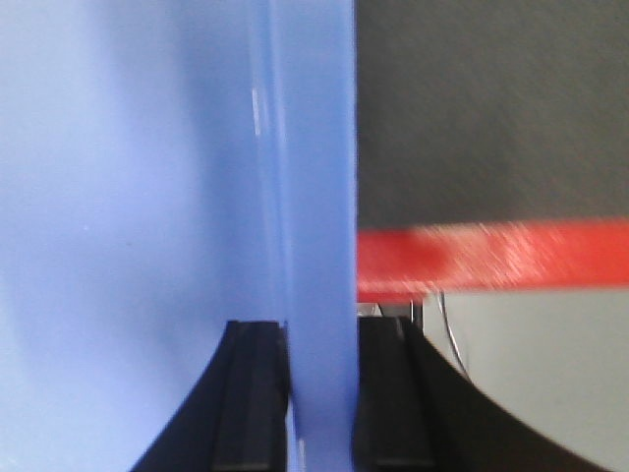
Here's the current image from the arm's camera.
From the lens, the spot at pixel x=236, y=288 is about 158 mm away.
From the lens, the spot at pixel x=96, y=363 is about 151 mm away.
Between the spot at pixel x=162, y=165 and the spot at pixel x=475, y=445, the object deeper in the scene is the spot at pixel x=162, y=165.
